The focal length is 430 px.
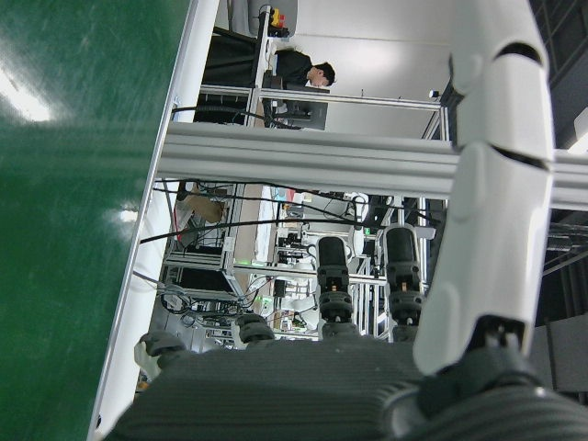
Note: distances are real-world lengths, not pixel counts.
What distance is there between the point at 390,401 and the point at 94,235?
192 mm

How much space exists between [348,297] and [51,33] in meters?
0.188

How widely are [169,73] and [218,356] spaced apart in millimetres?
282

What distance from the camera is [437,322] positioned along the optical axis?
0.319 ft

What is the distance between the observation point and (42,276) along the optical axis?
7.24 inches

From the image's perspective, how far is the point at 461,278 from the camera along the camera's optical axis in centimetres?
9.5

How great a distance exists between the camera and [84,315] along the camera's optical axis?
9.11 inches

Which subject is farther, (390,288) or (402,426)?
(390,288)

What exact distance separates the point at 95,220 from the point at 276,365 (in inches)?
6.50

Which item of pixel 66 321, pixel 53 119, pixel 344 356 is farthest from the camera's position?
pixel 66 321

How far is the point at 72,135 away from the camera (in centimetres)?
19.4

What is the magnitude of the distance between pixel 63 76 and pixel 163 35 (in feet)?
0.476

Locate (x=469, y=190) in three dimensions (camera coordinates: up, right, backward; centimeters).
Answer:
(0.8, 4.1, -10.0)

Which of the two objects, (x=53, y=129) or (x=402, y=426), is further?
(x=53, y=129)

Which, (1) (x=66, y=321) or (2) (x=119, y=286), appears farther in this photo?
(2) (x=119, y=286)

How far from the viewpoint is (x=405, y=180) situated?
476 millimetres

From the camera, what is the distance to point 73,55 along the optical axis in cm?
18.6

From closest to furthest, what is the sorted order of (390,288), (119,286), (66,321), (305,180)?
(66,321) < (390,288) < (119,286) < (305,180)

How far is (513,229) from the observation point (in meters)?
0.093

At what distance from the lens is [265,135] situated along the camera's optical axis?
1.615 ft

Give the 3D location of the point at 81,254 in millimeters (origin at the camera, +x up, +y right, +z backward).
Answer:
(-16, -110, -219)

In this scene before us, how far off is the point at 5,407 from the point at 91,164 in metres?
0.115

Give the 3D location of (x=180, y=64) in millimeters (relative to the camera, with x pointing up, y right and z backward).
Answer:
(137, -99, -366)
